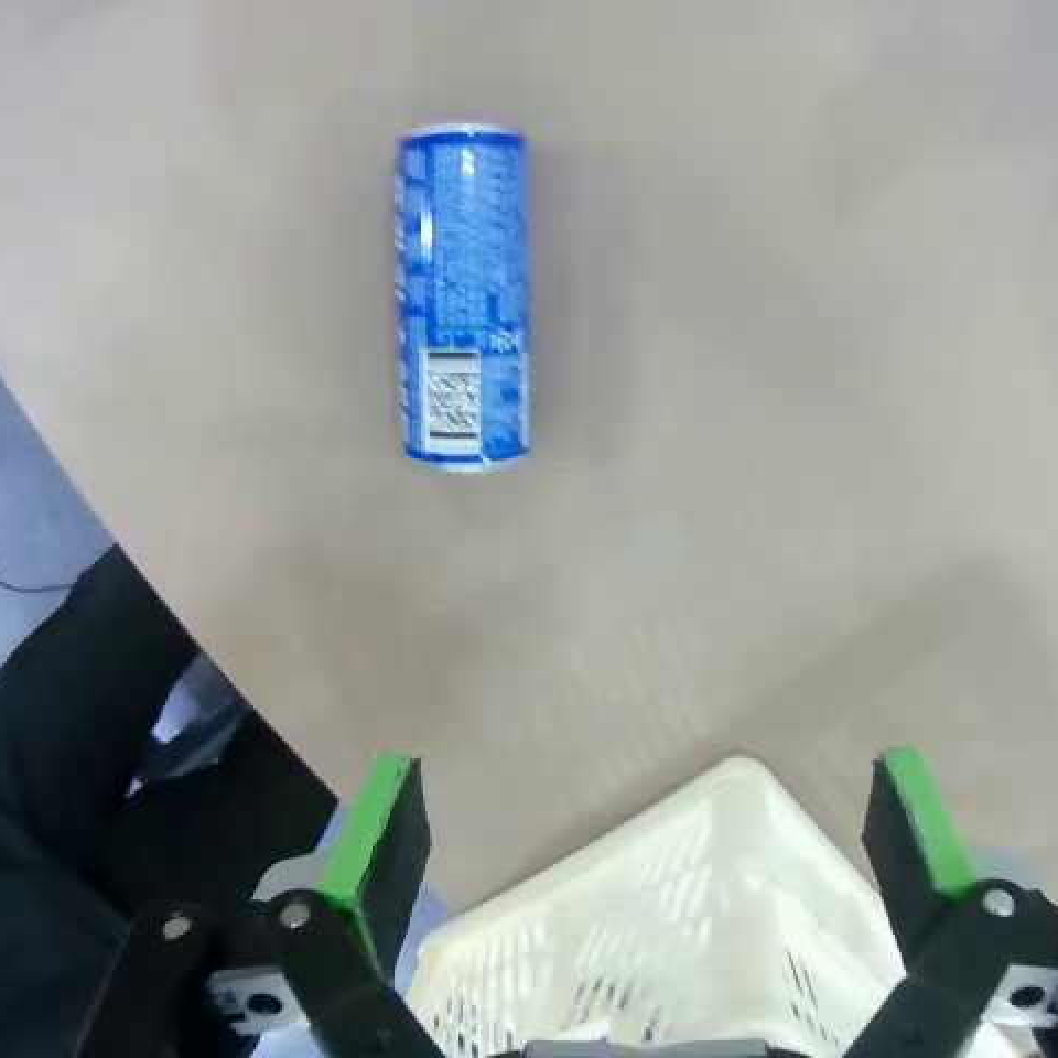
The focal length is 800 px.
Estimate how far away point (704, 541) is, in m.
0.36
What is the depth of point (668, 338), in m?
0.33
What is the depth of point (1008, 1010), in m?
0.08
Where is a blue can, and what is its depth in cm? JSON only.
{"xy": [459, 188], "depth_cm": 27.3}
